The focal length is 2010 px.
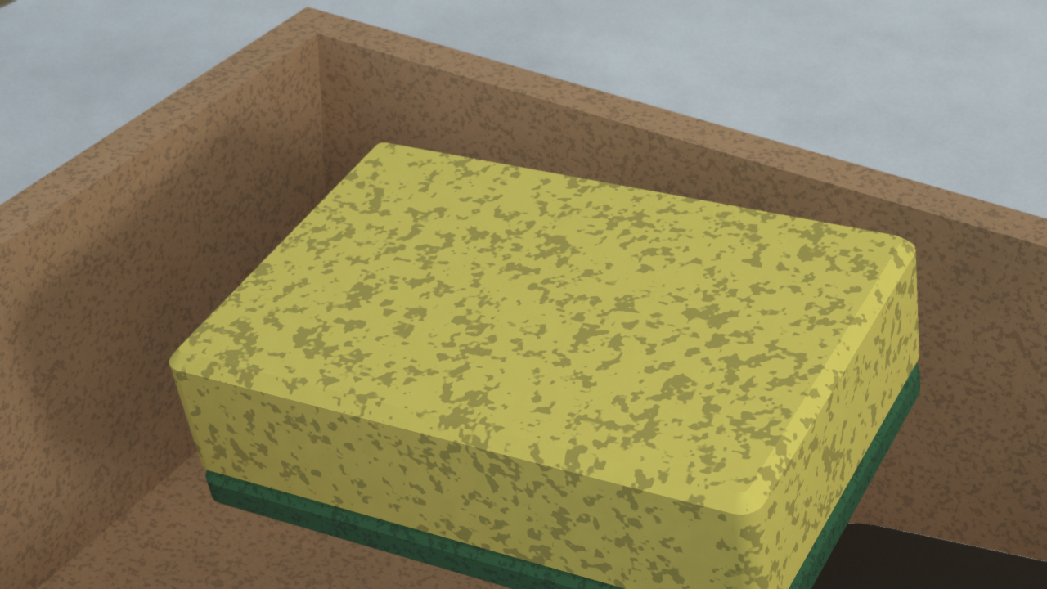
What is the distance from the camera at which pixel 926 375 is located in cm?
35.7

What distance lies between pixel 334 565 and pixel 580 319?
10.1cm

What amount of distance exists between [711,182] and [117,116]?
0.21 m

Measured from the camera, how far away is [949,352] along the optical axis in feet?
1.16

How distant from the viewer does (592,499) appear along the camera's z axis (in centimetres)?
27.2

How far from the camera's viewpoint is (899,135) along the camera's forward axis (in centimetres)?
51.5

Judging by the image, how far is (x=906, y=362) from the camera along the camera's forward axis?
305 millimetres

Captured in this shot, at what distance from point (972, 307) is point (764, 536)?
3.87 inches

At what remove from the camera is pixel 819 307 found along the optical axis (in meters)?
0.29

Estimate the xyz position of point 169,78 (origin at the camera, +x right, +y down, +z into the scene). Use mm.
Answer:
(-94, -57, 534)

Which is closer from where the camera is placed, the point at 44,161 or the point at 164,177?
the point at 164,177

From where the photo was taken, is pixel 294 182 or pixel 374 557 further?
pixel 294 182

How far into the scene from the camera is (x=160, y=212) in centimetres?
36.4

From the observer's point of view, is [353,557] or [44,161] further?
[44,161]

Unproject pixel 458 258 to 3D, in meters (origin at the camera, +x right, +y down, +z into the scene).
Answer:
(-0.010, -0.006, 0.310)

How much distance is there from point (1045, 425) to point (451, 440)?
0.12m

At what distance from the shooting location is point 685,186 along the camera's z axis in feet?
1.19

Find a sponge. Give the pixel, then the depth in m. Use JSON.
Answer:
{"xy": [558, 378], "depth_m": 0.283}
